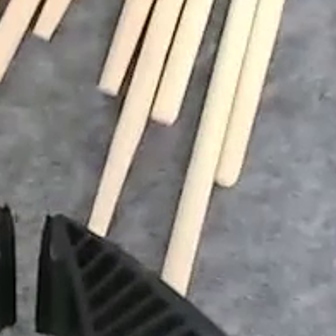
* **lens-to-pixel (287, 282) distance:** 17.6cm
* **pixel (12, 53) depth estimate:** 15.8cm
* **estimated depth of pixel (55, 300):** 11.8cm
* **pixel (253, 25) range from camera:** 17.4cm
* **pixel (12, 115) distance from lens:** 16.0cm
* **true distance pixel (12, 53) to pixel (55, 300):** 6.1cm
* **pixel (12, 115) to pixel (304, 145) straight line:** 6.6cm
